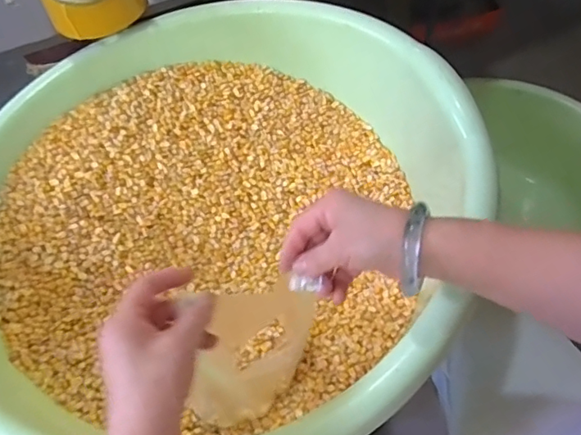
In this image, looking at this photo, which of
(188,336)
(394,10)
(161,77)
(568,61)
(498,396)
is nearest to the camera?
(188,336)

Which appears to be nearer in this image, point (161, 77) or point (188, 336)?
point (188, 336)

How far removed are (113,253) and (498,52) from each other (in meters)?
1.58

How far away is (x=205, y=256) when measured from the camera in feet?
2.13

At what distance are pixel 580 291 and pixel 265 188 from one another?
440 mm

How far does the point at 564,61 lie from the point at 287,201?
4.838 feet

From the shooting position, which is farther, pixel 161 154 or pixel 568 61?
pixel 568 61

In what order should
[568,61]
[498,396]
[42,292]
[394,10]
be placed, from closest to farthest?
[498,396] → [42,292] → [394,10] → [568,61]

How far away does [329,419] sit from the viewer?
15.81 inches

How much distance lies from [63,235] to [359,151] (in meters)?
0.38

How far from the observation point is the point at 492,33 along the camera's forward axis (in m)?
1.71

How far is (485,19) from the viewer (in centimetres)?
169.7

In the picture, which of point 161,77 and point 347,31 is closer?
point 347,31

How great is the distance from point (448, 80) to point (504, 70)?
1414 millimetres

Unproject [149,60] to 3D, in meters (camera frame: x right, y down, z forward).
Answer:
(-0.192, -0.219, 0.716)

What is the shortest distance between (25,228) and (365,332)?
15.70 inches

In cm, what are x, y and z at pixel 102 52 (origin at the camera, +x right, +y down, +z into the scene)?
(-24.4, -21.7, 68.3)

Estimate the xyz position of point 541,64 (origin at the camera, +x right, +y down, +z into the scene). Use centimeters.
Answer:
(88.0, -53.8, 172.3)

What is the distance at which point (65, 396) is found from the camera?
523 millimetres

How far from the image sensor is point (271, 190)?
0.69 meters

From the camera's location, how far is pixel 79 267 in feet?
1.97

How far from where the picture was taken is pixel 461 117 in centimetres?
51.1

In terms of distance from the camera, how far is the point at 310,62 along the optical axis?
2.346 feet
